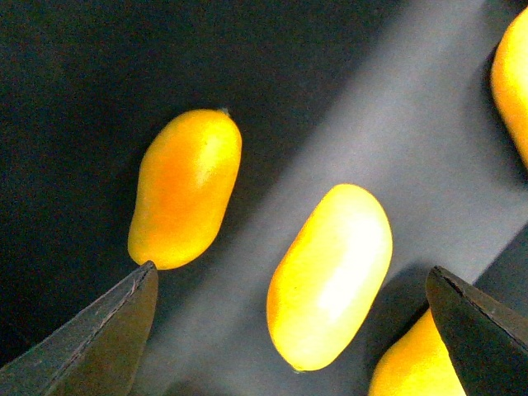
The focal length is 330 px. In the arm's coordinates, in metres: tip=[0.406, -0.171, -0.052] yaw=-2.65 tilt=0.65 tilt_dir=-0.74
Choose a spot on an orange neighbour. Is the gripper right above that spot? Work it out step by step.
Orange neighbour: at (186, 190)
Going straight down, the gripper lands at: (316, 254)
Offset right in the picture ~ -0.079 m
Offset up in the picture ~ 0.037 m
Picture right, in the arm's axes = (cos(yaw), sin(yaw)) = (cos(-2.65), sin(-2.65)) = (-0.882, -0.472)
Picture up, in the arm's axes = (-sin(yaw), cos(yaw)) = (0.472, -0.882)
Move = offset right * picture right + offset up * picture up = -0.079 * (-0.882, -0.472) + 0.037 * (0.472, -0.882) = (0.087, 0.005) m
Target = tip + move = (0.406, -0.171) + (0.087, 0.005) = (0.493, -0.166) m
Distance to move = sqrt(0.087**2 + 0.005**2) = 0.087 m
Lined up (within 0.02 m)? 0.087 >= 0.02, so no
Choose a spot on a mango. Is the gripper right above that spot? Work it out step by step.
Mango: at (329, 276)
Going straight down, the gripper lands at: (316, 254)
Offset right in the picture ~ 0.008 m
Offset up in the picture ~ -0.012 m
Picture right, in the arm's axes = (cos(yaw), sin(yaw)) = (cos(-2.65), sin(-2.65)) = (-0.882, -0.472)
Picture up, in the arm's axes = (-sin(yaw), cos(yaw)) = (0.472, -0.882)
Move = offset right * picture right + offset up * picture up = 0.008 * (-0.882, -0.472) + (-0.012) * (0.472, -0.882) = (-0.013, 0.007) m
Target = tip + move = (0.406, -0.171) + (-0.013, 0.007) = (0.393, -0.164) m
Distance to move = sqrt((-0.013)**2 + 0.007**2) = 0.015 m
Lined up (within 0.02 m)? 0.015 < 0.02, so yes
